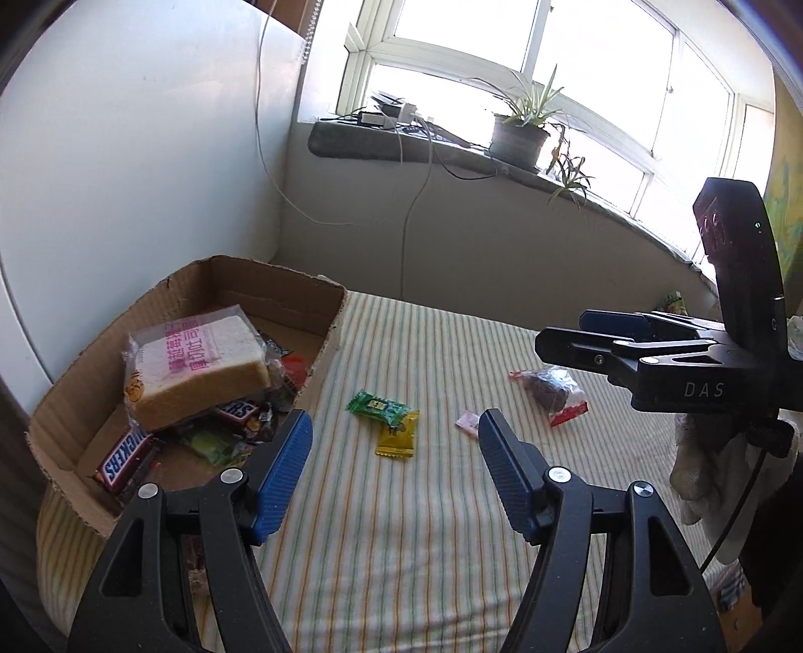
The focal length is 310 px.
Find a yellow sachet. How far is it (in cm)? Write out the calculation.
Location: (397, 443)
Endpoints: (382, 430), (414, 435)
Apparent size = √((414 − 382)² + (435 − 430)²) = 32 px
True size ≈ 2.5 cm
Distance from the camera = focal length × true size / apparent size = 310 × 2.5 / 32 = 24.2 cm
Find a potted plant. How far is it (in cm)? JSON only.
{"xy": [520, 137], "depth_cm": 54.3}
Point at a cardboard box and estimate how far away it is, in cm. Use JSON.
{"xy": [299, 309], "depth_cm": 29.1}
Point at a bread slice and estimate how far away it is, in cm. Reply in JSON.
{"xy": [190, 370], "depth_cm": 16.7}
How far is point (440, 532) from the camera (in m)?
0.17
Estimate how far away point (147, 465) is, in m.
0.14
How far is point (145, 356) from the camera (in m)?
0.16
